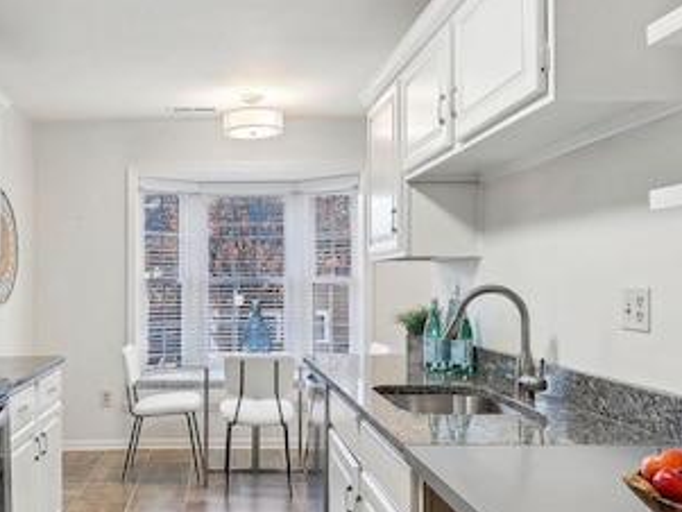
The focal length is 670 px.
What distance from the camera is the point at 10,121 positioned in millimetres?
4283

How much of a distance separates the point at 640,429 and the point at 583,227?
0.63 metres

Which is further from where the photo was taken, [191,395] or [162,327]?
[162,327]

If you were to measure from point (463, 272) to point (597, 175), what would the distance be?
1.16 meters

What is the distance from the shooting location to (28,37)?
311 cm

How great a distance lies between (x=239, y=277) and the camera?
5.49 m

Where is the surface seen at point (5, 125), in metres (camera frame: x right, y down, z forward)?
(-2.26, -0.88, 4.17)

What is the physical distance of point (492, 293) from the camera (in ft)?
8.60

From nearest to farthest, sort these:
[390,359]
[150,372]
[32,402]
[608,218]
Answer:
[608,218]
[32,402]
[390,359]
[150,372]

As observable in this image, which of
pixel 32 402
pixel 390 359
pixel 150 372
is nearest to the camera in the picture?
pixel 32 402

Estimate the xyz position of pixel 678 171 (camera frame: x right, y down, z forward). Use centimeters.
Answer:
(77, -20, 176)

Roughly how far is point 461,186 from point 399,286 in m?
2.13

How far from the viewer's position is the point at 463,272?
126 inches

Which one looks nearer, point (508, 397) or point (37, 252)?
point (508, 397)

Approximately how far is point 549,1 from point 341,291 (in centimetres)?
402

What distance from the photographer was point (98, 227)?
4836mm

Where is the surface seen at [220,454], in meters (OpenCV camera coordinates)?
(-0.91, 1.49, 4.86)

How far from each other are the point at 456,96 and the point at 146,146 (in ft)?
10.7

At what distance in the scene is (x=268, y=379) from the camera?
4.15 metres

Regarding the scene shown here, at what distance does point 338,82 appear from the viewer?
4.19 metres

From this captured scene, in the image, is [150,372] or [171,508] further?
[150,372]

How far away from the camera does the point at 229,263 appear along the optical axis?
216 inches

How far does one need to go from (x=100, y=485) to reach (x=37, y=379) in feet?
5.23
